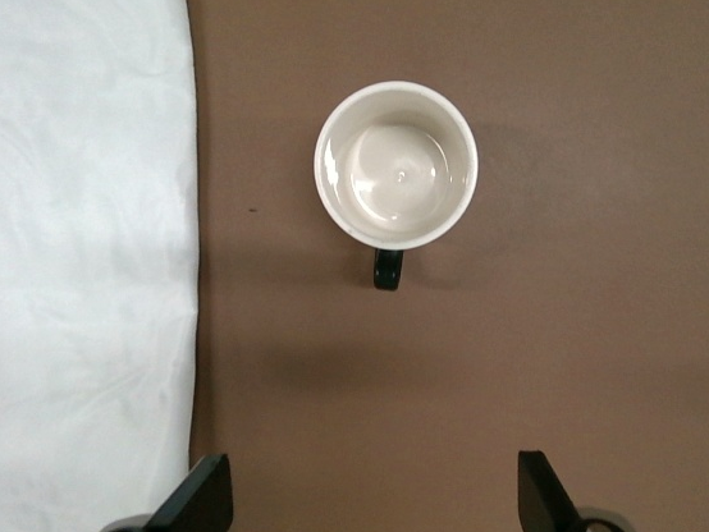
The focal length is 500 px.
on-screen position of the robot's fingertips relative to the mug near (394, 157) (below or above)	Below.
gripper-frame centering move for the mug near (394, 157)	Right: 0.1 in and up: 5.0 in.
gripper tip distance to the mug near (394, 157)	9.8 in.
